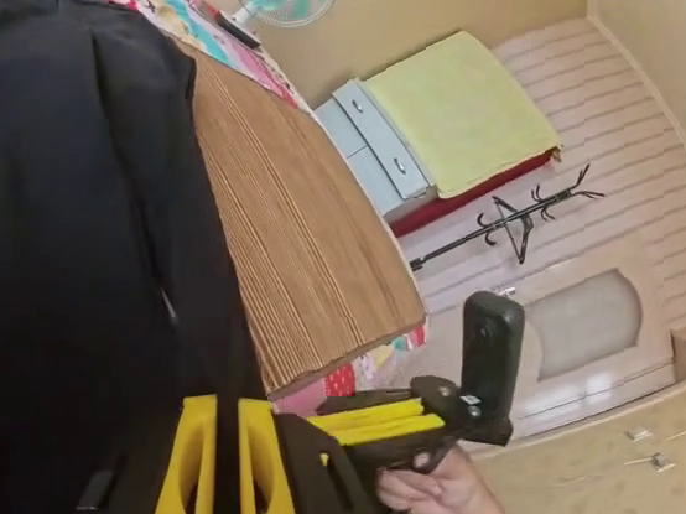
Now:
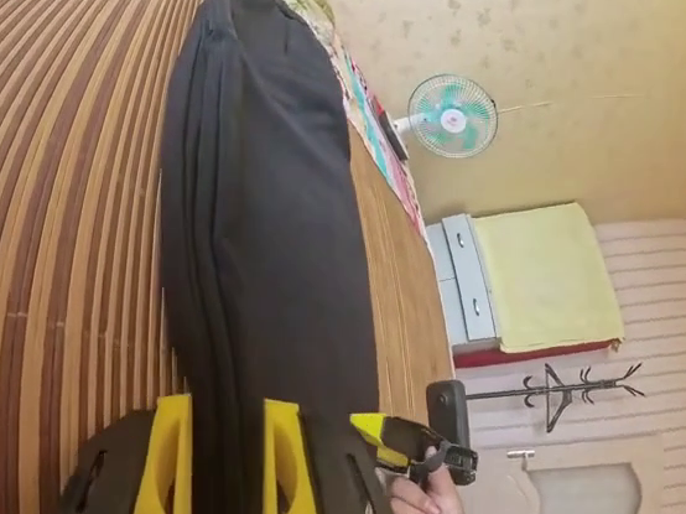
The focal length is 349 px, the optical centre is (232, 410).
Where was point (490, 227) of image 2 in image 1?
[385, 83]
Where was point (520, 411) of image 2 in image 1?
[485, 253]
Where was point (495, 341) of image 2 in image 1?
[431, 190]
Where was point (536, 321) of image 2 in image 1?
[466, 157]
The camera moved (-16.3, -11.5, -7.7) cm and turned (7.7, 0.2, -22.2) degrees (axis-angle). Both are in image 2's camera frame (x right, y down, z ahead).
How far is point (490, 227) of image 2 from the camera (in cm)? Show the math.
Same point in image 1: (385, 83)
Lens distortion: too large to triangulate
Estimated depth ≈ 218.1 cm
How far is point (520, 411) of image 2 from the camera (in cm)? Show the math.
Same point in image 1: (485, 253)
Lens distortion: too large to triangulate
Estimated depth ≈ 254.0 cm
